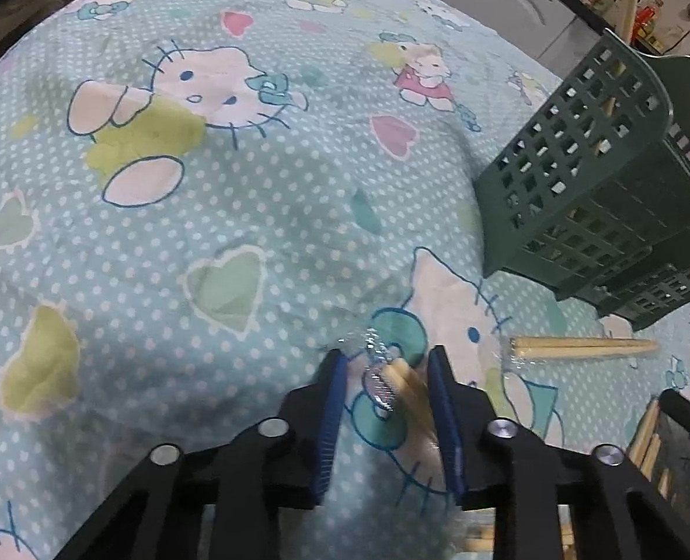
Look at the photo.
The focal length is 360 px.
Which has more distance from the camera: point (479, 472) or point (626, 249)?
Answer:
Point (626, 249) is further away.
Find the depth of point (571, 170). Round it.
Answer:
About 5 inches from the camera.
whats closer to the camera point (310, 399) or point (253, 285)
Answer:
point (310, 399)
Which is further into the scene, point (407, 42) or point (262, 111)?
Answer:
Point (407, 42) is farther.
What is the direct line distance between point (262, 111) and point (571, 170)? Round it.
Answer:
Roughly 5 inches in a straight line.
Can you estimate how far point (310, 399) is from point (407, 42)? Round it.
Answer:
Estimated: 11 inches.
